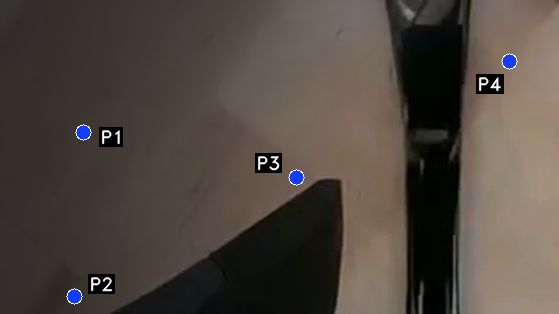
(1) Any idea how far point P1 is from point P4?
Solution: 8.7 centimeters
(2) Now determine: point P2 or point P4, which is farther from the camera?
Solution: Point P2
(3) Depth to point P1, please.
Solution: 13.4 centimeters
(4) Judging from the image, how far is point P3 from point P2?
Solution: 5.2 centimeters
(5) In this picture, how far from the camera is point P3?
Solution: 12.5 centimeters
